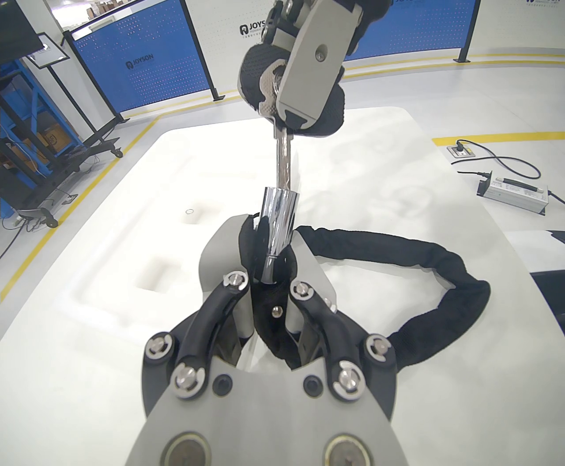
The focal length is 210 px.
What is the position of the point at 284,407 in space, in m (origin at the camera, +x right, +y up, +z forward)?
(0.004, -0.045, 0.054)

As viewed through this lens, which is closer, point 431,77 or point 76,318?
point 76,318

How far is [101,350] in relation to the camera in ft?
0.677

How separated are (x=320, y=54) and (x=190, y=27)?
3.078m

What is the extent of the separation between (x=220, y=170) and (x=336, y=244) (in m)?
0.218

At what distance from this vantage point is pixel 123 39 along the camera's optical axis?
7.175ft

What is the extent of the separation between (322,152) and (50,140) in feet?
10.291

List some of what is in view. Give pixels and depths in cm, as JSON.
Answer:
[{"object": "keyhole", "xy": [283, 189], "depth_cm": 11.2}, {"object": "lock", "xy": [277, 218], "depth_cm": 11.2}, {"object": "key", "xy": [283, 153], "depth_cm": 10.8}]

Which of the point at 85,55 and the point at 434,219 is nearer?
the point at 434,219

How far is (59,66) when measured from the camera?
221.1cm

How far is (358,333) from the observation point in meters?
0.078

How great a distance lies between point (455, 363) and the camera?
0.521 feet

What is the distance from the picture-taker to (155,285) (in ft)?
0.721

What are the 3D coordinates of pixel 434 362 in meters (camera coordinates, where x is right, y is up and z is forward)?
(0.132, -0.101, 0.162)

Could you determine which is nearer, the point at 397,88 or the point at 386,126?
the point at 386,126

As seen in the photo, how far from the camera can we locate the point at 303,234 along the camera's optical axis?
240mm

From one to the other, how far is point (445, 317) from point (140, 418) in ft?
0.882

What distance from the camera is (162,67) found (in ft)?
7.942
